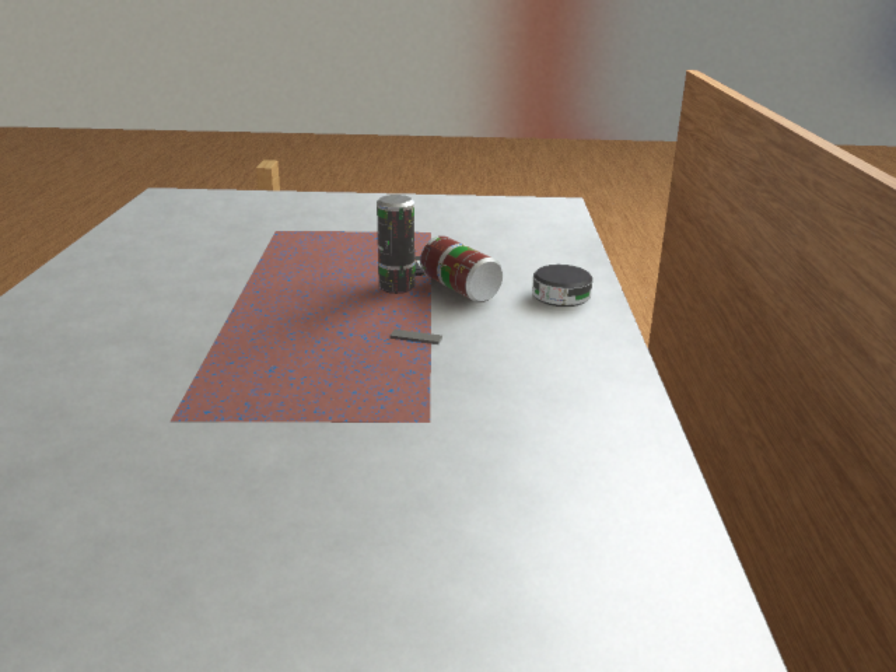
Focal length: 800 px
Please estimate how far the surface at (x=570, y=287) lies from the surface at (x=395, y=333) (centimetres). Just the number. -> 26
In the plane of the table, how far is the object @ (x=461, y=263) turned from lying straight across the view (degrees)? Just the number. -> 54
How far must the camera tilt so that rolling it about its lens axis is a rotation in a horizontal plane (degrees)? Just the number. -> 64
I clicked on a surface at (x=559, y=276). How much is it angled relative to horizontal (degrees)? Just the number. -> 1
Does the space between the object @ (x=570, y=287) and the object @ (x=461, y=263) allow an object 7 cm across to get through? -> No.
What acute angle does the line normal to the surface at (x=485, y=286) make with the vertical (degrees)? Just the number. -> 90
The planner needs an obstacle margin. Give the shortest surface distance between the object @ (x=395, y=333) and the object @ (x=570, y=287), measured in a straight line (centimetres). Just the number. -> 18
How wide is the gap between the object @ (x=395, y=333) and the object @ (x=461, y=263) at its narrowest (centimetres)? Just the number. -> 11
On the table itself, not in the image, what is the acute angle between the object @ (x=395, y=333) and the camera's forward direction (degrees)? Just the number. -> 76
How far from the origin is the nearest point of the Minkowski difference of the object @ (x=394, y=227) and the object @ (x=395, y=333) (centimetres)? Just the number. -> 13
